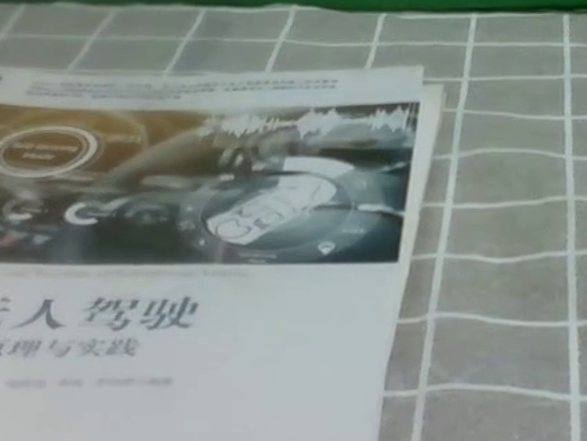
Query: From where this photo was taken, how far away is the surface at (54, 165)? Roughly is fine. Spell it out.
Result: forty-seven centimetres
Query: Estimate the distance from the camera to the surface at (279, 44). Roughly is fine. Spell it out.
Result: sixty-four centimetres
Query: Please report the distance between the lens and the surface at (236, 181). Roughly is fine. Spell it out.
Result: forty-five centimetres
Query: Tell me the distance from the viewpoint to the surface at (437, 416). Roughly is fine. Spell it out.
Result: thirty-nine centimetres
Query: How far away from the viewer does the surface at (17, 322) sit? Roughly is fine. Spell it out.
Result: thirty-nine centimetres
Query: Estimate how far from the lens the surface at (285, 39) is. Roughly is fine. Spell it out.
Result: sixty-four centimetres
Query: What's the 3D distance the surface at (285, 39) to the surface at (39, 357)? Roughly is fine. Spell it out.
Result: thirty-one centimetres
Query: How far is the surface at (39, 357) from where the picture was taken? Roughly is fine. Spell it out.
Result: thirty-eight centimetres
